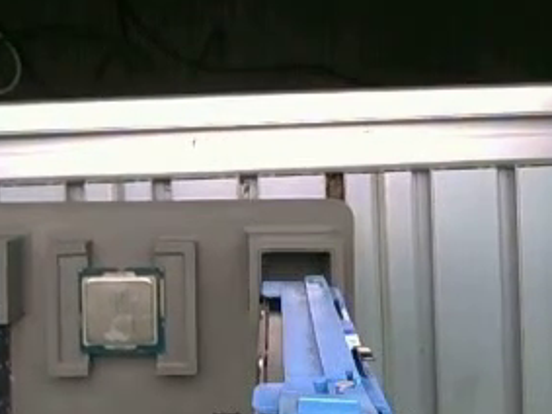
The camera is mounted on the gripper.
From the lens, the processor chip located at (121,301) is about 33.6 centimetres away.
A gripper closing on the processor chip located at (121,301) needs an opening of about 3.4 centimetres.
